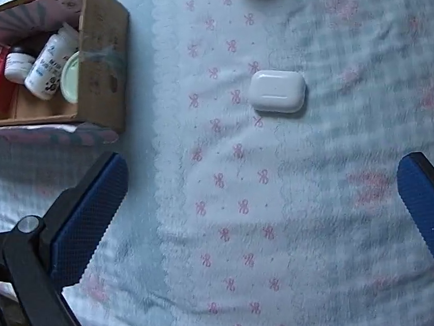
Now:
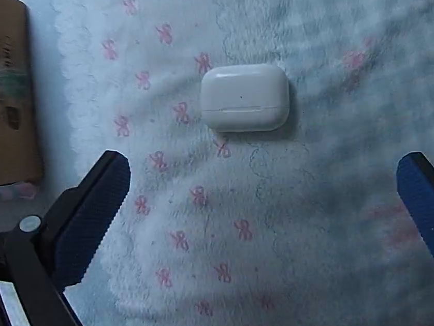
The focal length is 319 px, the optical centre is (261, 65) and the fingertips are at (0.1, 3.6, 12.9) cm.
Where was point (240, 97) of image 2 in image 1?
[274, 89]
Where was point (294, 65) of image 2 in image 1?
[311, 75]
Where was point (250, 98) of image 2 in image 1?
[281, 90]
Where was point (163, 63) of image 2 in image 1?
[228, 64]
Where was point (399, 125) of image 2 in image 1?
[373, 120]
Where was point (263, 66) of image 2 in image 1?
[291, 73]
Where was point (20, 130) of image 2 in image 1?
[116, 94]
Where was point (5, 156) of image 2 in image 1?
[105, 107]
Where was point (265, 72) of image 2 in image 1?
[292, 77]
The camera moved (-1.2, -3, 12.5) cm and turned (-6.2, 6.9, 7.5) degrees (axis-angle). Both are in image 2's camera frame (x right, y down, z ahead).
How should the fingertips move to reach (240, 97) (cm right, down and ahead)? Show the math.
In image 1: (274, 89)
Lens distortion: small
Corrected for the turn = (274, 89) rotated by (6.2, -6.9, -7.5) degrees = (236, 55)
Parallax in y = 55 - 97 = -42 px
Pixels from centre = 55 - 65 = -10 px
Depth = (focal length * move down - pixels from centre * move ahead) / parallax = (319 * (-3) - (-10) * 12.5) / (-42) = (-957 - (-125)) / (-42) = -832 / (-42) = 19.8 cm
Right of the camera = (x - centre x) * depth / focal length = (240 - 261) * 19.8 / 319 = -1.3 cm
Down from the camera = (y - centre y) * depth / focal length = (97 - 65) * 19.8 / 319 = 2.0 cm
From the fingertips = (right, down, depth) - fingertips = (-1.3, 2.0, 19.8) - (0.1, 3.6, 12.9) = (-1.4, -1.6, 6.9) cm
Between the fingers? no
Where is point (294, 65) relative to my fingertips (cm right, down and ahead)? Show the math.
In image 1: (311, 75)
Lens distortion: small
Corrected for the turn = (311, 75) rotated by (6.2, -6.9, -7.5) degrees = (271, 37)
Parallax in y = 37 - 65 = -28 px
Pixels from centre = 37 - 65 = -28 px
Depth = (focal length * move down - pixels from centre * move ahead) / parallax = (319 * (-3) - (-28) * 12.5) / (-28) = (-957 - (-350)) / (-28) = -607 / (-28) = 21.7 cm
Right of the camera = (x - centre x) * depth / focal length = (294 - 261) * 21.7 / 319 = 2.2 cm
Down from the camera = (y - centre y) * depth / focal length = (65 - 65) * 21.7 / 319 = 0.0 cm
From the fingertips = (right, down, depth) - fingertips = (2.2, 0.0, 21.7) - (0.1, 3.6, 12.9) = (2.1, -3.6, 8.8) cm
Between the fingers? no
